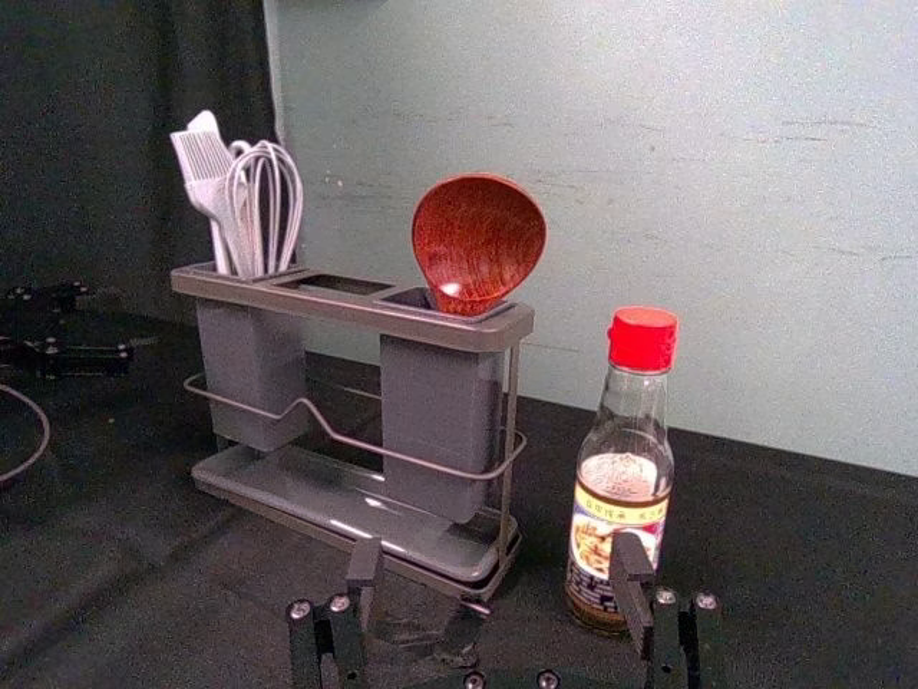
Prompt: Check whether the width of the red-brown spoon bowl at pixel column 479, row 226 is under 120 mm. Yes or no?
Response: Yes.

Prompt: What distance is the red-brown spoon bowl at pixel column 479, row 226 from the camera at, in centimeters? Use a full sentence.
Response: The camera sees the red-brown spoon bowl at pixel column 479, row 226 at a depth of 26.5 cm.

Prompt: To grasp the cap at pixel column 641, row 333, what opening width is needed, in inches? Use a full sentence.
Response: The span of the cap at pixel column 641, row 333 from edge to edge is 1.0 in.

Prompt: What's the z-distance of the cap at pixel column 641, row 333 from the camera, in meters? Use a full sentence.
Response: Seen from the camera, the cap at pixel column 641, row 333 lies at a depth of 0.225 m.

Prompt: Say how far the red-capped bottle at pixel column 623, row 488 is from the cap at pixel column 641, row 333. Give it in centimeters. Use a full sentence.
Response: The distance separating the red-capped bottle at pixel column 623, row 488 and the cap at pixel column 641, row 333 is roughly 7.4 cm.

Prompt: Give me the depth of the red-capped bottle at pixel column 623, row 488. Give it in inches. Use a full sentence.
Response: The depth of the red-capped bottle at pixel column 623, row 488 is 9.9 in.

